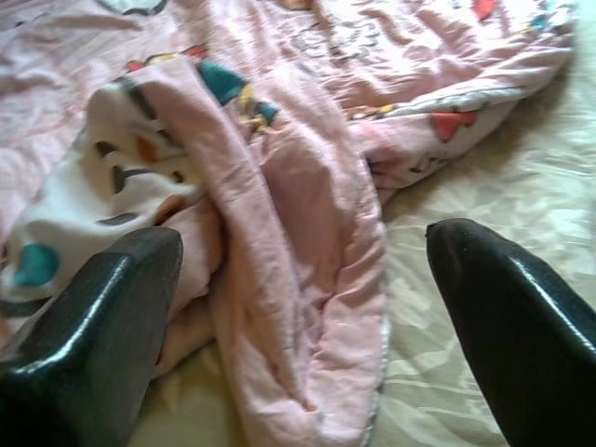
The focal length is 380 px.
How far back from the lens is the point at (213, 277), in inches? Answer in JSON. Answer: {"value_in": 8.9}
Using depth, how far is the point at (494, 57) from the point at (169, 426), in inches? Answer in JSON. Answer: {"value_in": 17.5}
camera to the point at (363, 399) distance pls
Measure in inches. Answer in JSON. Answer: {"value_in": 8.3}
